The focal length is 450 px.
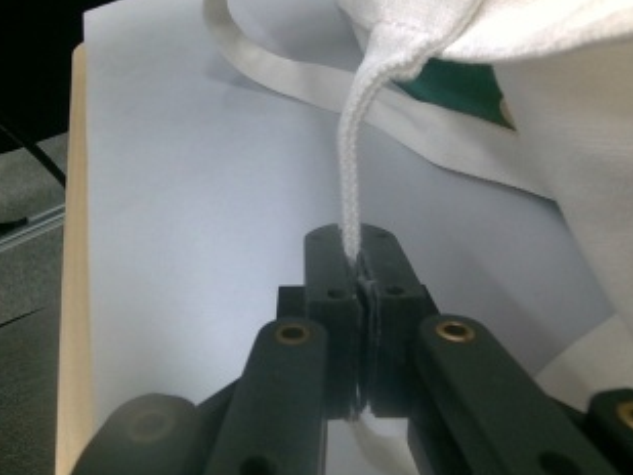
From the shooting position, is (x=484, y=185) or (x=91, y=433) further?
(x=484, y=185)

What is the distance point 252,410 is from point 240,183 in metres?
0.17

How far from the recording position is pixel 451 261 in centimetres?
16.7

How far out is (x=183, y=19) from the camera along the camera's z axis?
0.35m

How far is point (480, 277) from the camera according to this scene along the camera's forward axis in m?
0.16

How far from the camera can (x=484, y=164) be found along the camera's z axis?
185 mm

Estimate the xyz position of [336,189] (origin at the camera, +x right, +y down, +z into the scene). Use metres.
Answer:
(0.009, -0.022, 0.204)

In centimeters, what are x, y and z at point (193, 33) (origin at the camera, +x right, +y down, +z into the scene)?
(-9.2, -15.3, 33.0)

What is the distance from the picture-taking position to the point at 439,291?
0.16 m

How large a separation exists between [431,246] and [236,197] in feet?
0.31

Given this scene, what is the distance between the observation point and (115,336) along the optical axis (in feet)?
0.58

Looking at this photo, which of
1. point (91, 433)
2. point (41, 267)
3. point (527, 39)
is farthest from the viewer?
point (41, 267)

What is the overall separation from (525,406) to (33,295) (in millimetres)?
1294

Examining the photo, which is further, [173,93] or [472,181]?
[173,93]

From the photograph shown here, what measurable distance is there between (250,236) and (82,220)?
104 millimetres

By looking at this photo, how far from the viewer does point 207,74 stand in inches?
11.39

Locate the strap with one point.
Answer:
[351, 183]

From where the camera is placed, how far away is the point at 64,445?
15.7cm
